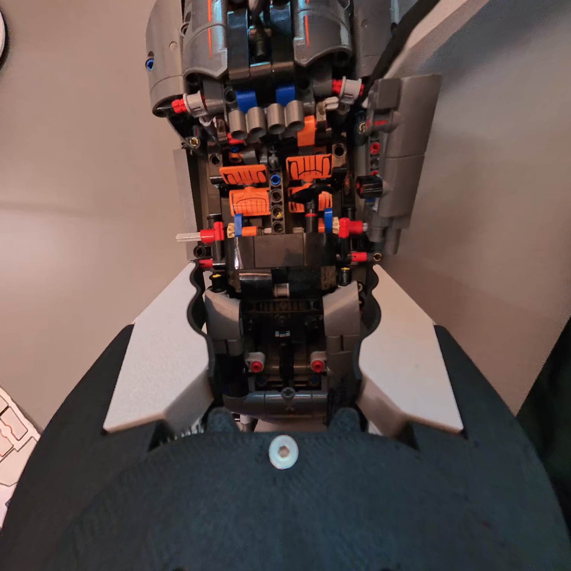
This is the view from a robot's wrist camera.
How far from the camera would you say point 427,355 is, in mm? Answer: About 75 millimeters.
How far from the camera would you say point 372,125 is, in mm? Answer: About 91 millimeters.
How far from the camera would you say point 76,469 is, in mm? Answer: About 50 millimeters.
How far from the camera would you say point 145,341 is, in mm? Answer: About 79 millimeters.
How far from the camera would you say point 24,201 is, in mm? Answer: About 165 millimeters.
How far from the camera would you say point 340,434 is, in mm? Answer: About 52 millimeters.
